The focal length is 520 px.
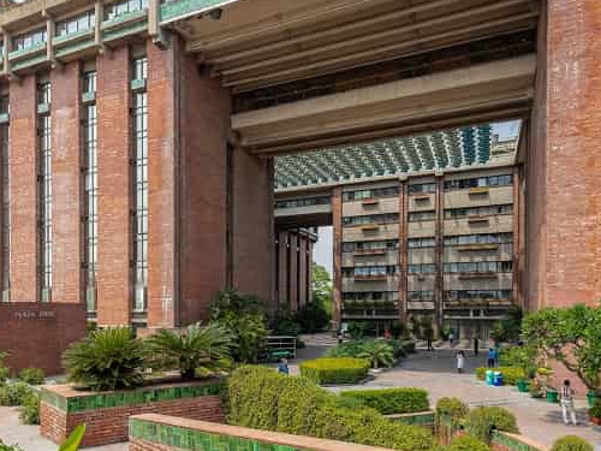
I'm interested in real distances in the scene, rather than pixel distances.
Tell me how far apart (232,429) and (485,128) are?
134 ft

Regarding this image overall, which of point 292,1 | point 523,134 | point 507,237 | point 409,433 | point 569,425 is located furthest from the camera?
point 507,237

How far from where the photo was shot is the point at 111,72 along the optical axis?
32.0 m

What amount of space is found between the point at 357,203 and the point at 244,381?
47.2m

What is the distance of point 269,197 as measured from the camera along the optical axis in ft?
133

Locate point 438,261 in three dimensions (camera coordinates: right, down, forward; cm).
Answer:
(1441, 376, 5575)

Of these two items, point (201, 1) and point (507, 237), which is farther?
point (507, 237)

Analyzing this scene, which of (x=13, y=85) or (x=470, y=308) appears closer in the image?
(x=13, y=85)

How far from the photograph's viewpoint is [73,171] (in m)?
33.2

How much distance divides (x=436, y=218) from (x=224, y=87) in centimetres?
2981

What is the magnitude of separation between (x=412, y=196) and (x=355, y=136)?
74.5ft

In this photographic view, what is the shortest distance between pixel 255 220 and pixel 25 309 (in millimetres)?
17534

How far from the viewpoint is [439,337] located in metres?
54.5

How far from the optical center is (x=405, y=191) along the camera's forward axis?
5763cm

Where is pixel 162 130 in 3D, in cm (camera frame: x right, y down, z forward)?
(-808, -557, 3021)

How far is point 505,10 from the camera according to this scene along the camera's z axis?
26.7 m

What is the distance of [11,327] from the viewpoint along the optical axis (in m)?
23.8

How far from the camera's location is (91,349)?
13834mm

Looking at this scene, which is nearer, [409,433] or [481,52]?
[409,433]

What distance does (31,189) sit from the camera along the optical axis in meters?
34.6

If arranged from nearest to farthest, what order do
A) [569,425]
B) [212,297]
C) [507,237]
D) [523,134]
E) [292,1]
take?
[569,425], [292,1], [212,297], [523,134], [507,237]

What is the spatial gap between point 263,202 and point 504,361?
77.6 feet

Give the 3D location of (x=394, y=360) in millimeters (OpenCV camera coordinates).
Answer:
(5757, 8247, 32552)
